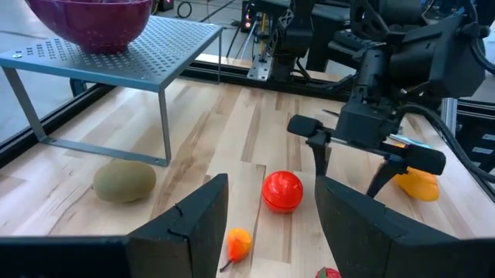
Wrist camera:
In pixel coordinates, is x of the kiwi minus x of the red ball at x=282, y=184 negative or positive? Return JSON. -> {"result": "negative"}
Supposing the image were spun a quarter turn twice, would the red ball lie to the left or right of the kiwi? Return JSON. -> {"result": "left"}
